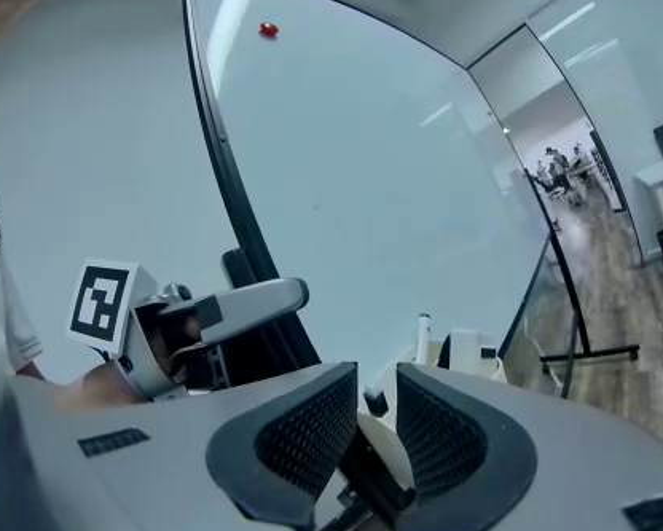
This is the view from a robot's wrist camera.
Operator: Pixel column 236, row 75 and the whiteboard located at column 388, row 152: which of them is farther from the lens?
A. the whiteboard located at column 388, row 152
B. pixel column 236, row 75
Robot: A
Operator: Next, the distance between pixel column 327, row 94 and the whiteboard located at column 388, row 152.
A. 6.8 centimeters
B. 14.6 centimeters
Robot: B
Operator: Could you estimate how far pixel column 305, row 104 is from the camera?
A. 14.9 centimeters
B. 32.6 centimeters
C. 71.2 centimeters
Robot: B
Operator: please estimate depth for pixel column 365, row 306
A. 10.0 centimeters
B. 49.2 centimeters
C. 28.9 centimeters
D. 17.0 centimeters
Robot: C
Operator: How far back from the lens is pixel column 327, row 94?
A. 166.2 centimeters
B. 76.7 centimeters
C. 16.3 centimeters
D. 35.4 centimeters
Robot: D
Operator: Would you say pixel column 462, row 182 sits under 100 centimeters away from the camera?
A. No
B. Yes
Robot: B
